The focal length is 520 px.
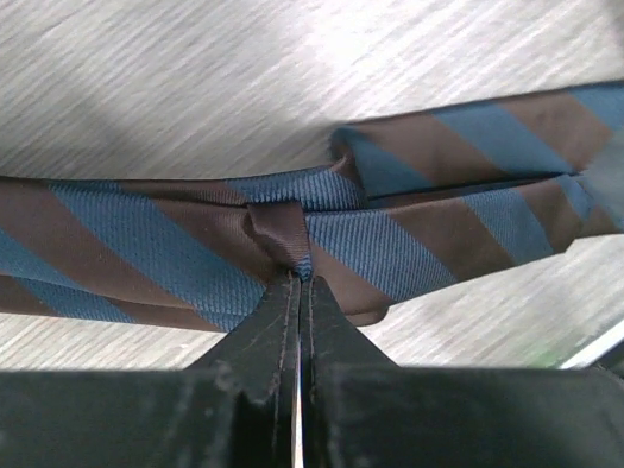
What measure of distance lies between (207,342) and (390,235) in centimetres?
8.9

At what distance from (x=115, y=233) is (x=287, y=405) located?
0.135 m

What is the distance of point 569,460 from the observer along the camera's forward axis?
31mm

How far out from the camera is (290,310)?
4.43 inches

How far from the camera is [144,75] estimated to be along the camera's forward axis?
0.176 metres

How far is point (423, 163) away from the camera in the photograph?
20.6 centimetres

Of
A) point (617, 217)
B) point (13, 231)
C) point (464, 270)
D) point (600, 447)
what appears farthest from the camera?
point (617, 217)

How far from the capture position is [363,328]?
0.759 ft

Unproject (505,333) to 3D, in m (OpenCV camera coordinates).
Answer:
(0.095, 0.049, 0.252)

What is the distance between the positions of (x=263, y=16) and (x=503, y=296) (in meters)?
0.165

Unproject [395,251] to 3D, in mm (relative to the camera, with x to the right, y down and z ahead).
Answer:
(33, 7, 205)

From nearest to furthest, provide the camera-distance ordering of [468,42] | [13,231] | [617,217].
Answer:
[13,231] < [468,42] < [617,217]

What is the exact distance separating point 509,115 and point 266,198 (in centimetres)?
10.4

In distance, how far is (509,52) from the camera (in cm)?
20.3

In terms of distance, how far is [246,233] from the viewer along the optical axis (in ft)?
0.608

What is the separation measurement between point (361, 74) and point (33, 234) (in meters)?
0.130

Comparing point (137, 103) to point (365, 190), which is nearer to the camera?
point (137, 103)

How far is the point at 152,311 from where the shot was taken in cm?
19.9

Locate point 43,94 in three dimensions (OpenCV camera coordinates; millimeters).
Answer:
(-90, -47, 171)

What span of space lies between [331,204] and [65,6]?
0.368 feet

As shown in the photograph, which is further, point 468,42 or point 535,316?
point 535,316

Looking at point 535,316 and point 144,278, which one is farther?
point 535,316

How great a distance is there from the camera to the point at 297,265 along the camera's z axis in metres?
0.179
